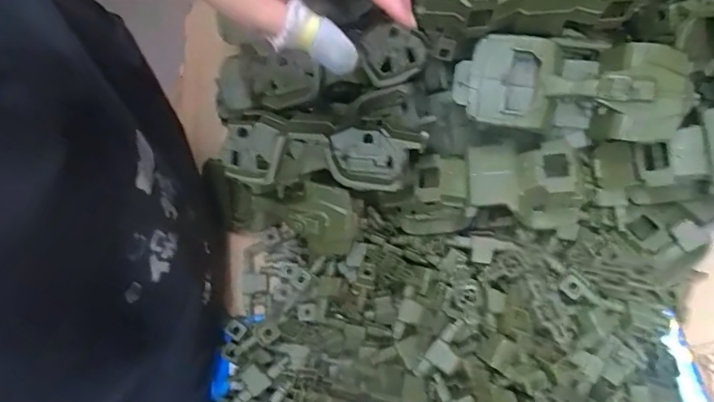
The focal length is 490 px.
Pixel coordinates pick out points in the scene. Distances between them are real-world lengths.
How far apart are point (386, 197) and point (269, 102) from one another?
15.7 cm

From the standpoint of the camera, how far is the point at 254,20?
29.7 cm

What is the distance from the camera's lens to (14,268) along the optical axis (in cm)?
19.3

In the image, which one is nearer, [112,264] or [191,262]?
[112,264]

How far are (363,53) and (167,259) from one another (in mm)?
267

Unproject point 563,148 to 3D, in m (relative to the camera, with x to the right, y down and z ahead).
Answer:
(0.189, -0.048, 0.450)

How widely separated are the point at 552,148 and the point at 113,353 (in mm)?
382

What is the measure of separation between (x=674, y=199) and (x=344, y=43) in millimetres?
352

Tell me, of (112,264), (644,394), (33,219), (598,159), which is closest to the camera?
(33,219)

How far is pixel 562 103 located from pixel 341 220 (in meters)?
0.23

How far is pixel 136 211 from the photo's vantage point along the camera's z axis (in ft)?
0.94

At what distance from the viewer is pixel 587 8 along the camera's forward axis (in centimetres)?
41.2

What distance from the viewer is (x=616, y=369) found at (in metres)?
0.43

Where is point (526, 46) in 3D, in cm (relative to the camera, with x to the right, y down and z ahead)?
(14.5, -13.2, 42.3)

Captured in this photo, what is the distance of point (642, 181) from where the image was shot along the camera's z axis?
17.18 inches

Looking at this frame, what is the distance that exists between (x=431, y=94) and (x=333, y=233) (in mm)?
185

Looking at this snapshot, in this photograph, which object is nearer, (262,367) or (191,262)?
(191,262)

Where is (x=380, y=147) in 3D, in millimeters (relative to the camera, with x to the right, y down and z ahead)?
(21, -47, 438)

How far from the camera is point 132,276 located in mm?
290

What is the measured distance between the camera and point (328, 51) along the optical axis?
0.30 m

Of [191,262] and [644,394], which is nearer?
[191,262]

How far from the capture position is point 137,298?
299 mm

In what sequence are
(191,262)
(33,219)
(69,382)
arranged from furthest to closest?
1. (191,262)
2. (69,382)
3. (33,219)
